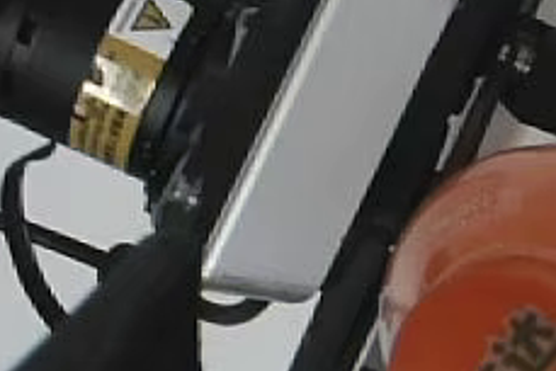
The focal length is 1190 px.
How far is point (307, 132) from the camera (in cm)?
20.5
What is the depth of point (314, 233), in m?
0.208
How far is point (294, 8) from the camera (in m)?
0.208
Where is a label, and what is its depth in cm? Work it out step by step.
Pixel: (146, 25)
Edges: (92, 58), (155, 85)
Size in pixels = √((155 - 92)² + (85 - 58)²) = 69 px
Physical size ≈ 1.5 cm
Distance from the camera = focal length × physical size / size in pixels = 1190 × 1.5 / 69 = 25.9 cm
